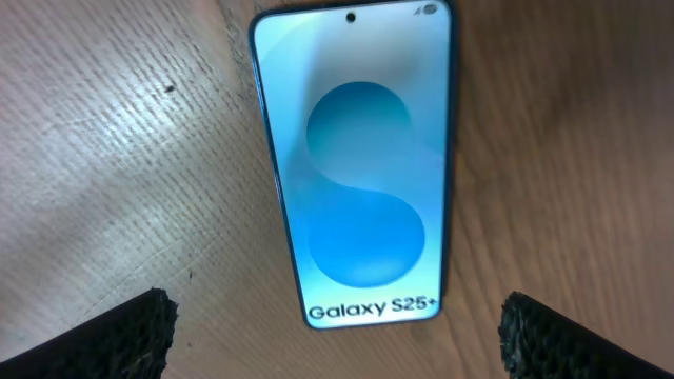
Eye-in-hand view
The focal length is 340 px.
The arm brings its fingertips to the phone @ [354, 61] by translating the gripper 0.6cm right, 5.9cm up and 6.8cm forward.
